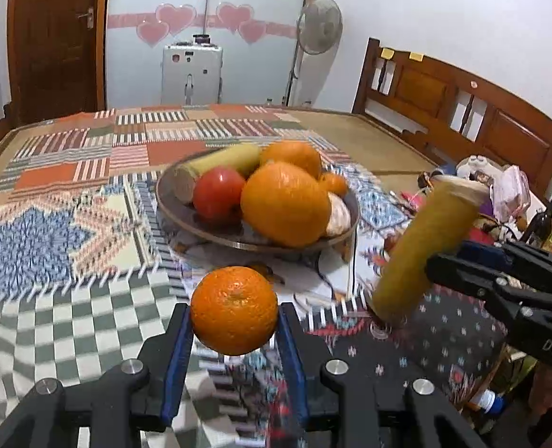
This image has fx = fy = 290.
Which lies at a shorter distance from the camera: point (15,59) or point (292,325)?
Point (292,325)

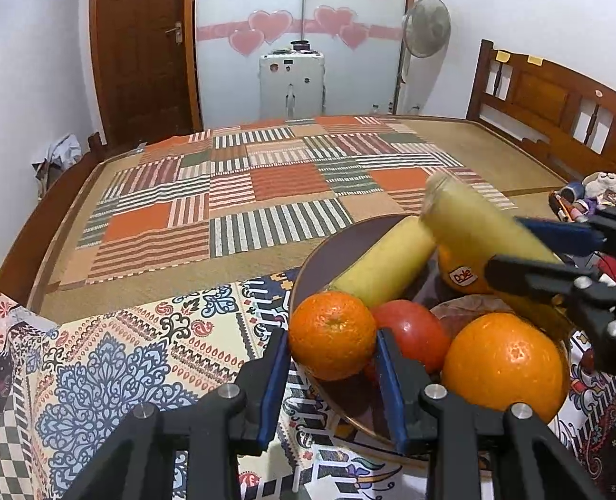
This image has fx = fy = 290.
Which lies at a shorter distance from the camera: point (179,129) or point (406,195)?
Point (406,195)

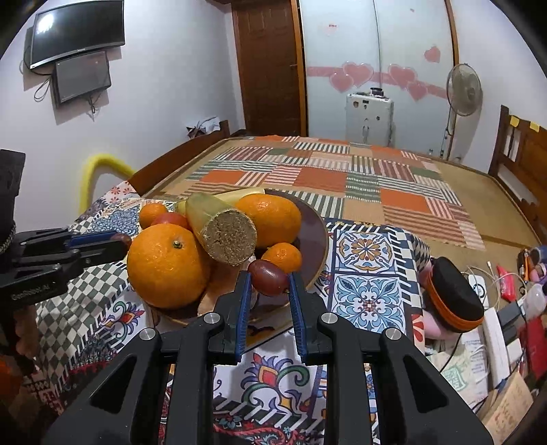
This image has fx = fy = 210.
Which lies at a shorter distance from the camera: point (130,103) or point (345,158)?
Point (345,158)

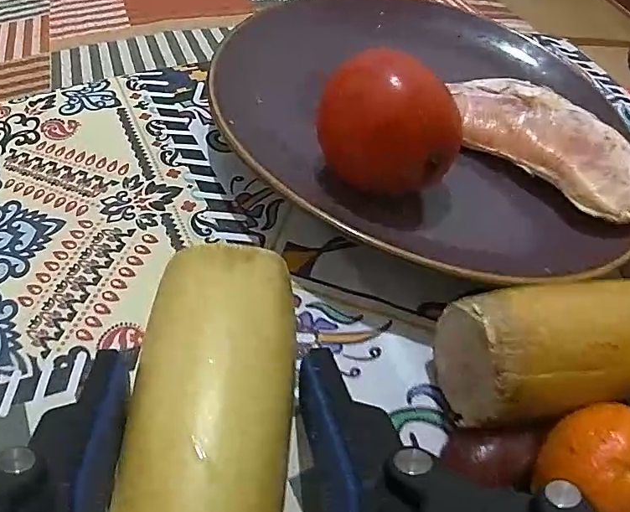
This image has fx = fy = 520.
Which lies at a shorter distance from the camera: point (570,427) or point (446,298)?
Point (570,427)

